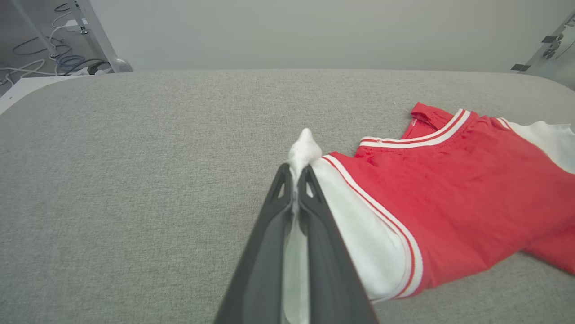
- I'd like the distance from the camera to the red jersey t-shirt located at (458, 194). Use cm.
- Looks like 19.8cm.
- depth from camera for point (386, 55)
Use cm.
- Estimated at 59.8cm.
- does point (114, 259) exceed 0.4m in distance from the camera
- no
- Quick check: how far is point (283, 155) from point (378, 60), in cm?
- I get 52.4cm.
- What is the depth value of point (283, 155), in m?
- I'd say 0.237m.
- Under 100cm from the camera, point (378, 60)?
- yes
